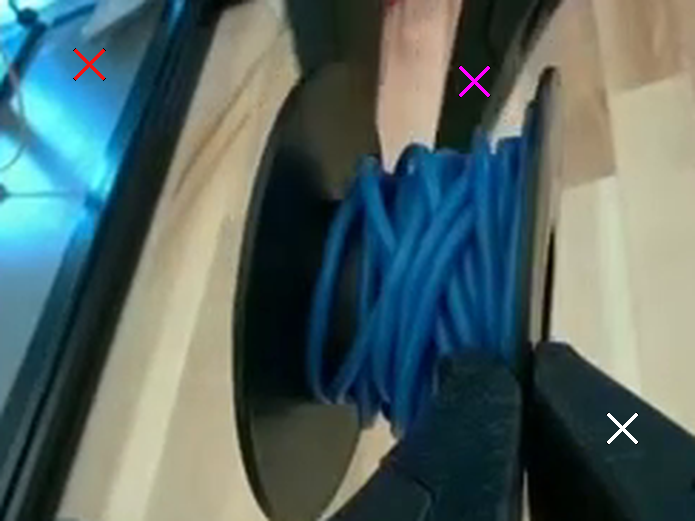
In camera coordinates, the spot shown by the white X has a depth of 8.0 centimetres.
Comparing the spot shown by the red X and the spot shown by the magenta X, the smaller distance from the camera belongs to the spot shown by the magenta X.
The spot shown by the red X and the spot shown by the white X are 307.5 centimetres apart.
